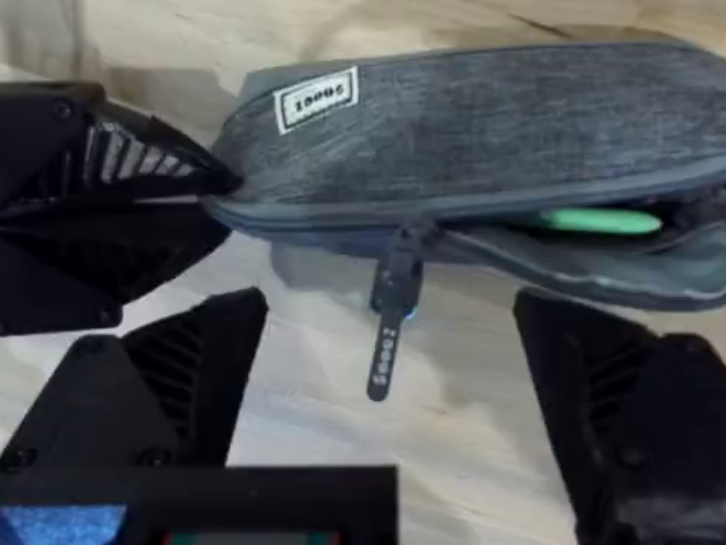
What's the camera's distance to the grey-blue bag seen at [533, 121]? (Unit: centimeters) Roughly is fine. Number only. 19
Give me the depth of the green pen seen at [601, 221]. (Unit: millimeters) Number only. 226
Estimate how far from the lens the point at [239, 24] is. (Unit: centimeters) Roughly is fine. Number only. 26
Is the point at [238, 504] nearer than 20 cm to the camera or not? Yes
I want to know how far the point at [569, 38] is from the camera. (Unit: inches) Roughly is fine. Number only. 10
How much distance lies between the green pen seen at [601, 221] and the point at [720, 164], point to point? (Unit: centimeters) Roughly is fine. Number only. 6
